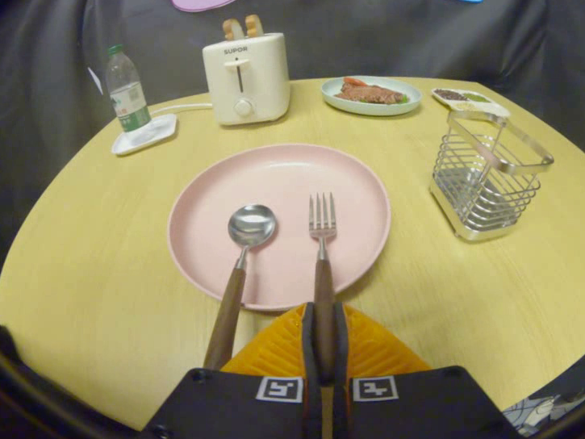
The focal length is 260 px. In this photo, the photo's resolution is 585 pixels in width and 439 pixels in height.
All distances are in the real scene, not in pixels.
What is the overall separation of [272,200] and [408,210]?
14.2cm

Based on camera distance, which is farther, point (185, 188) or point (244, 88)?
point (244, 88)

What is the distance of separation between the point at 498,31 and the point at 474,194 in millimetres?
911

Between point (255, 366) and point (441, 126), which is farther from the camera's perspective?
point (441, 126)

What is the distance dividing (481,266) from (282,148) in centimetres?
26.5

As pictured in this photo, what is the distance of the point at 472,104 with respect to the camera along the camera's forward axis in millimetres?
406

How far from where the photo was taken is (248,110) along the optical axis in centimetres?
39.3

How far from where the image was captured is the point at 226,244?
240mm

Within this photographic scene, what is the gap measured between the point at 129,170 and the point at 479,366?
1.725ft

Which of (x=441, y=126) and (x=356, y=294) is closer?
(x=356, y=294)

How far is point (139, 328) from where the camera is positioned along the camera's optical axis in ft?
0.61

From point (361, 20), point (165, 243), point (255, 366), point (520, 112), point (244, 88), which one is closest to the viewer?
point (255, 366)

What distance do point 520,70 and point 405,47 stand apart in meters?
0.50

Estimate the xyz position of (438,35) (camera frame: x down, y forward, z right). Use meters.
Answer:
(-0.655, 0.529, 0.431)

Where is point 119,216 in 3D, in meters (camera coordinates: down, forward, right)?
(0.000, 0.294, -0.228)

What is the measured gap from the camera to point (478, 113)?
194 mm

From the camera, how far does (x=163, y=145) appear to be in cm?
43.0

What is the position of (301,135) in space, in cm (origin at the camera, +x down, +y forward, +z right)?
(-15.0, 39.2, 1.1)

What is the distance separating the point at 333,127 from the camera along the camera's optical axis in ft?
1.31

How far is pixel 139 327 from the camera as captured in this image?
0.613ft

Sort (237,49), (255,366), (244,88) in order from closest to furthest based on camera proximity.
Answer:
(255,366)
(237,49)
(244,88)

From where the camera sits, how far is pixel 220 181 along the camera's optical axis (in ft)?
0.99

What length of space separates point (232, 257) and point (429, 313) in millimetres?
171
